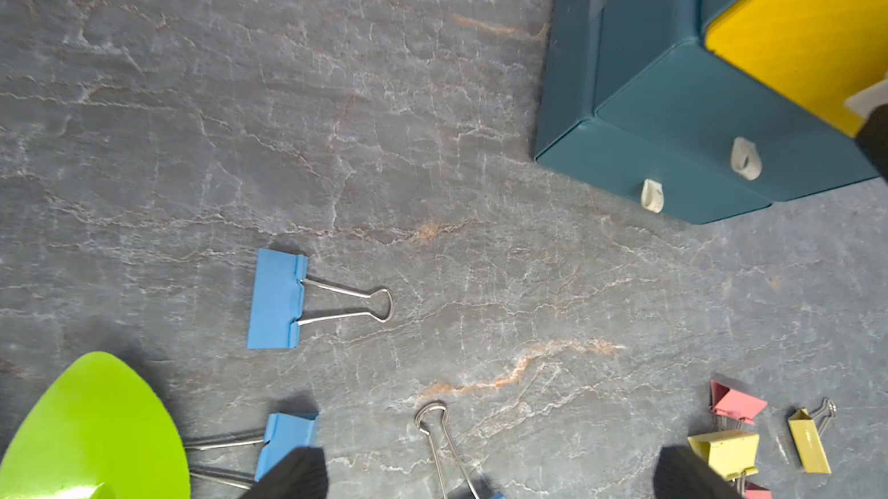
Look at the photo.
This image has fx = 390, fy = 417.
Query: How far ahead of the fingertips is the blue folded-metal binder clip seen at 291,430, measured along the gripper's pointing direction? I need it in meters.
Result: 0.082 meters.
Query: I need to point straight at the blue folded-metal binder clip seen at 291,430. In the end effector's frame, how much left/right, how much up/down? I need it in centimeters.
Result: 10.4 centimeters left and 8.8 centimeters down.
